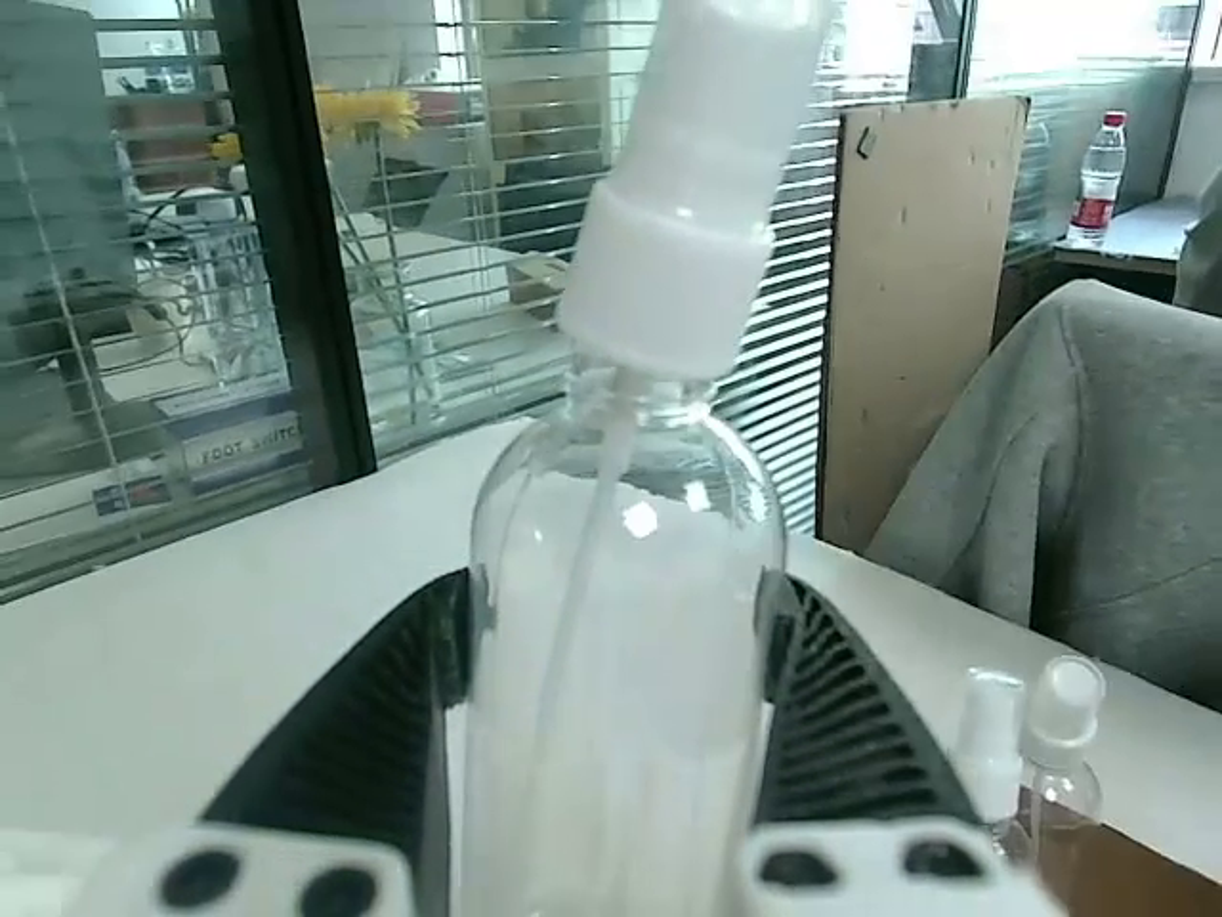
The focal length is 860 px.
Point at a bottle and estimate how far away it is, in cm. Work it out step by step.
Pixel: (1104, 157)
Endpoints: (1084, 242), (1117, 111)
Apparent size = sqrt((1117 - 1084)**2 + (242 - 111)**2) = 135 px
Actual size ~ 24.6 cm
Depth = focal length * actual size / apparent size = 860 * 24.6 / 135 = 156.7 cm
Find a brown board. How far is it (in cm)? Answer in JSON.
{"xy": [927, 167], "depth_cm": 102.8}
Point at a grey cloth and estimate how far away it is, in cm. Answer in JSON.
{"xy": [1058, 505], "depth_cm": 50.5}
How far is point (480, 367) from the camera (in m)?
0.862
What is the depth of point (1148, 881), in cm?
31.5
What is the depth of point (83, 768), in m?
0.437
